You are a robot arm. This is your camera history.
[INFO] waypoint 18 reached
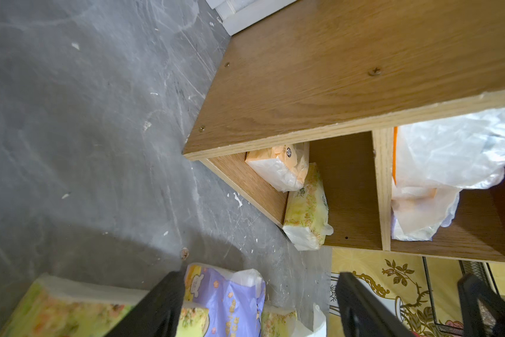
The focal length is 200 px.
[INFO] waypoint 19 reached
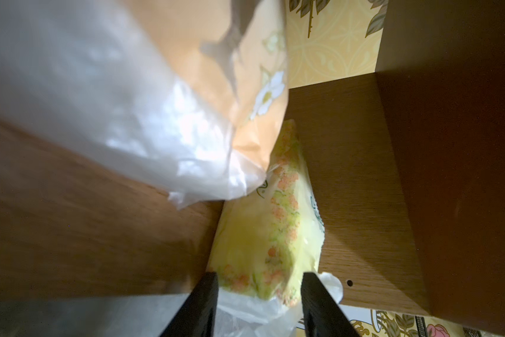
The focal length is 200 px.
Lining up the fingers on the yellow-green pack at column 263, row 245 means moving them 0.00 m right and 0.01 m up.
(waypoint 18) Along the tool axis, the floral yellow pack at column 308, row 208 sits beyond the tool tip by 0.19 m.
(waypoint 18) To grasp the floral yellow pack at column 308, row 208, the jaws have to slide right.
